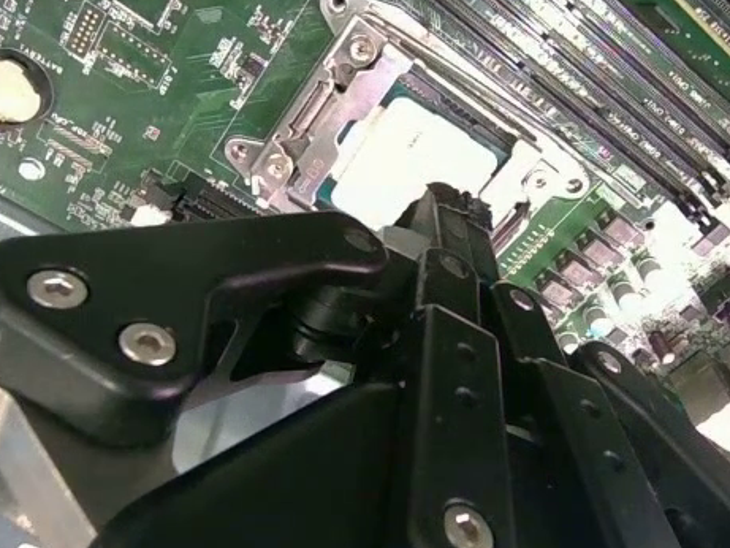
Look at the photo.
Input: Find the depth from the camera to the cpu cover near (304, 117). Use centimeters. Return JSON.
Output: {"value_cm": 19.0}
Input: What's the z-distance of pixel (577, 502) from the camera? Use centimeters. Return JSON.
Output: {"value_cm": 7.6}
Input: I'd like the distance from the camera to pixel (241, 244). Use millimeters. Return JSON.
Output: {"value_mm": 95}
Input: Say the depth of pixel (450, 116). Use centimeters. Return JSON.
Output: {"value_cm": 18.9}
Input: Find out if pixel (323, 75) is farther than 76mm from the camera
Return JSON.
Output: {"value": true}
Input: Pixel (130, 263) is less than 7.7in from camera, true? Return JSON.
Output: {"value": true}
